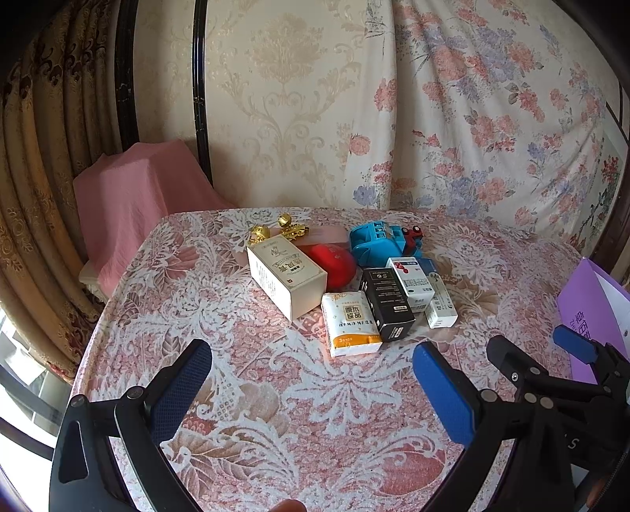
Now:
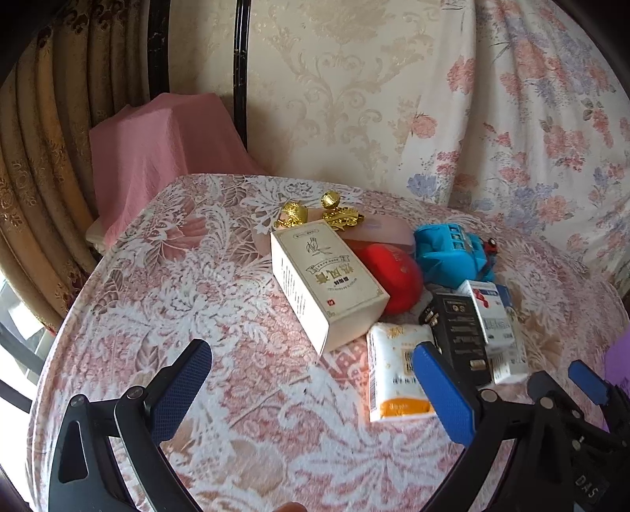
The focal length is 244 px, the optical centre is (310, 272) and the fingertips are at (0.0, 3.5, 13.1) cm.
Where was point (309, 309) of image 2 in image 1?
[277, 289]
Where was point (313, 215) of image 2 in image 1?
[274, 232]
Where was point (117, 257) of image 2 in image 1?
[130, 283]
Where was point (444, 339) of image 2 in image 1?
[371, 296]
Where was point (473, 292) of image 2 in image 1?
[394, 264]
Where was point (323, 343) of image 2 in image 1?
[290, 311]
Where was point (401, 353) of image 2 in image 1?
[342, 308]
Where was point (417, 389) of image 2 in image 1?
[357, 328]
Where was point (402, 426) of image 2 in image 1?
[357, 360]
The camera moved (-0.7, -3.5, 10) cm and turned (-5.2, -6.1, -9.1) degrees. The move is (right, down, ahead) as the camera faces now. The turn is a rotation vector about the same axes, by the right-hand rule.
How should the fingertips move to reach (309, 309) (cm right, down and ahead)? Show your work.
Same point in image 1: (277, 289)
Lens distortion: small
Corrected for the turn = (277, 289) rotated by (5.2, 6.1, 9.1) degrees = (303, 264)
Shift in y = 264 − 309 = -45 px
Pixels from centre = 264 − 272 = -8 px
Depth = (focal length × move down − pixels from centre × move ahead) ÷ shift = (244 × (-3.5) − (-8) × 10) ÷ (-45) = (-854 − (-80)) ÷ (-45) = -774 ÷ (-45) = 17.2 cm
Right of the camera = (x − centre x) × depth ÷ focal length = (309 − 310) × 17.2 ÷ 244 = -0.1 cm
Down from the camera = (y − centre y) × depth ÷ focal length = (309 − 272) × 17.2 ÷ 244 = 2.6 cm
Offset = (right, down, depth) − fingertips = (-0.1, 2.6, 17.2) − (0.0, 3.5, 13.1) = (-0.1, -0.9, 4.1) cm
Between the fingers? no
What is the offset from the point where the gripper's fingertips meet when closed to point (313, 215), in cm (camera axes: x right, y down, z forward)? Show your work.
Same point in image 1: (274, 232)
Lens distortion: small
Corrected for the turn = (274, 232) rotated by (5.2, 6.1, 9.1) degrees = (308, 206)
Shift in y = 206 − 215 = -9 px, too small to triangulate
Depth by eye ≈ 24.1 cm
Right of the camera = (x − centre x) × depth ÷ focal length = (313 − 310) × 24.1 ÷ 244 = 0.3 cm
Down from the camera = (y − centre y) × depth ÷ focal length = (215 − 272) × 24.1 ÷ 244 = -5.6 cm
Offset = (right, down, depth) − fingertips = (0.3, -5.6, 24.1) − (0.0, 3.5, 13.1) = (0.3, -9.1, 11.0) cm
Between the fingers? no
